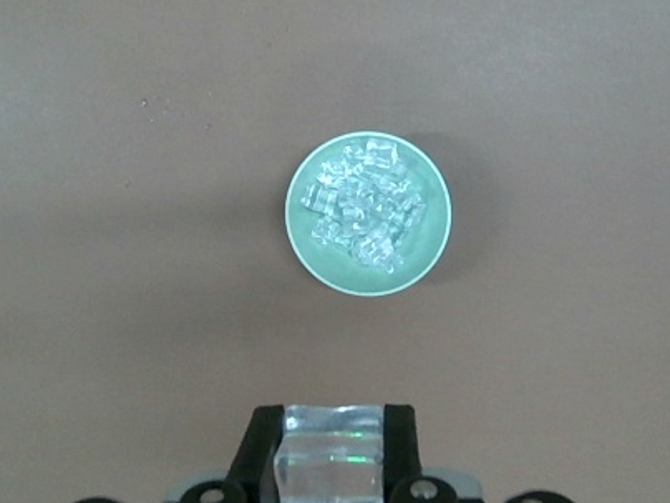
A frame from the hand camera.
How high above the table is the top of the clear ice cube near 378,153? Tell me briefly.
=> Its top is 35 mm up.
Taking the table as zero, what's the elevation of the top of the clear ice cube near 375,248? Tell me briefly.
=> It reaches 30 mm.
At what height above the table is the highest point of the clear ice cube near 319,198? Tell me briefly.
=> Its top is 33 mm up.
